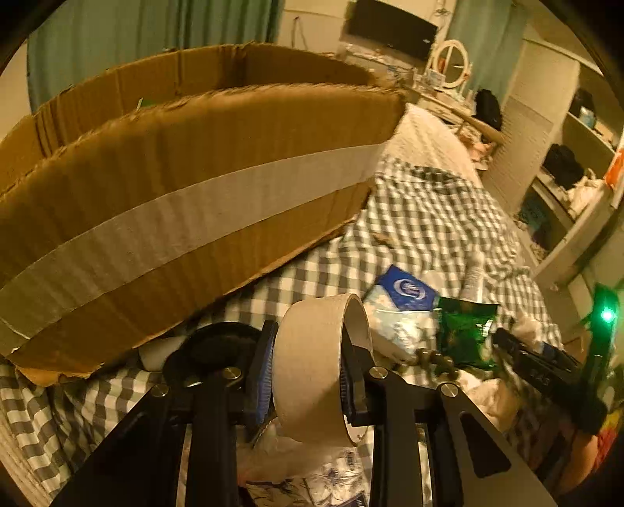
* **distance the beige tape roll @ (312, 374) to the taped cardboard box @ (175, 195) (centimeters):** 8.1
* **farther from lens, the spot at (215, 328) or the beige tape roll @ (312, 374):** spot at (215, 328)
* **the spot at (311, 230) z-depth (centimeters):** 15.0
* **depth of the taped cardboard box @ (175, 195) (centimeters):** 6.6
* **nearer to lens (the spot at (365, 249) / the spot at (180, 252)):** spot at (180, 252)
* **viewer distance to the spot at (449, 418) (centimeters):** 4.9
* **lens-to-spot at (289, 86) distance (centimeters):** 6.8
